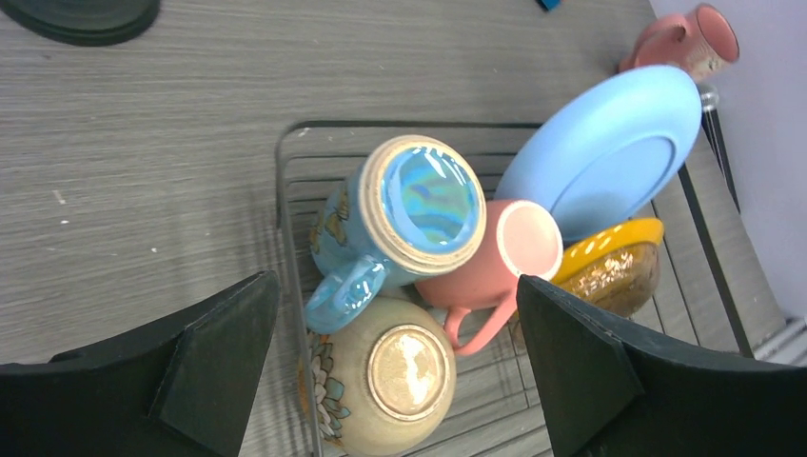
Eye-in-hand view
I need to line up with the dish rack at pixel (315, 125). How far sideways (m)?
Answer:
left: 0.076 meters
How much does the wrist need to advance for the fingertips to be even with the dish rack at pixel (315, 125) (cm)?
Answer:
22.9 centimeters
